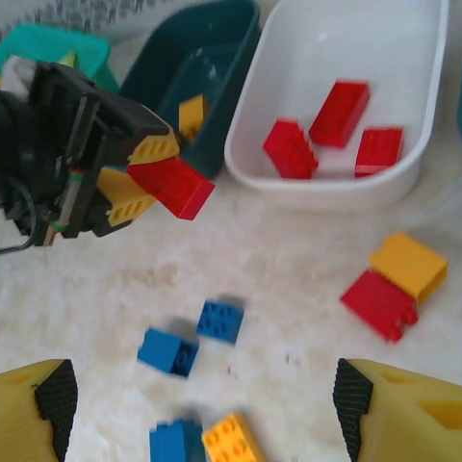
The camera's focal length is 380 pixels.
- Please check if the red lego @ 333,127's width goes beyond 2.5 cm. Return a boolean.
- true
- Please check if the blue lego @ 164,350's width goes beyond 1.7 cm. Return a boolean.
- true
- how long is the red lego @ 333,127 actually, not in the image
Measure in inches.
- 2.6 in
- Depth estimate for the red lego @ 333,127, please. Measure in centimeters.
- 34.6 cm
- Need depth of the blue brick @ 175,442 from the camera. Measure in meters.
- 0.286 m
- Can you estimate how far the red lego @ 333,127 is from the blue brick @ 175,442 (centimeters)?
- 29.8 cm
